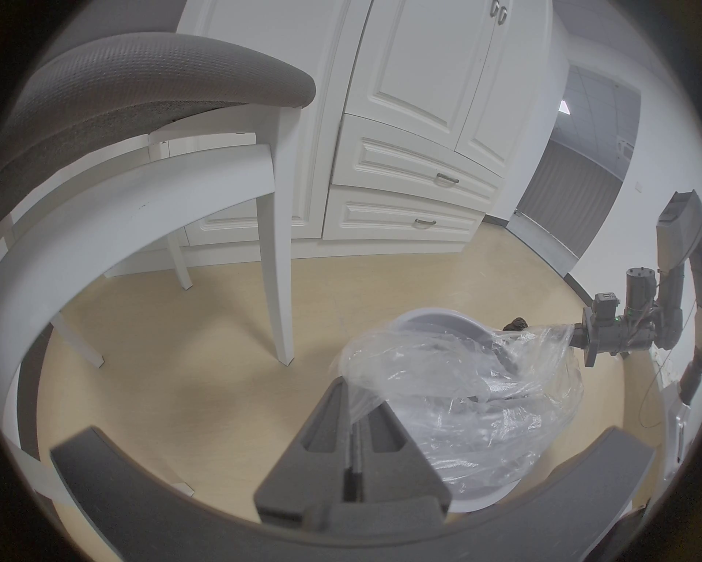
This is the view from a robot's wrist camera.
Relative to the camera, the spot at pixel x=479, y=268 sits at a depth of 89 centimetres.
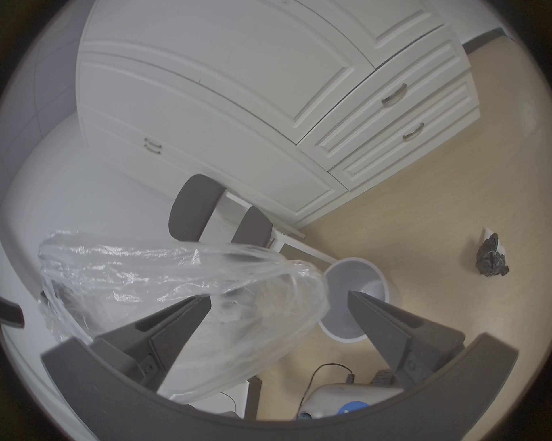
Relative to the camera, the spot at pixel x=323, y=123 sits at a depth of 46 centimetres.
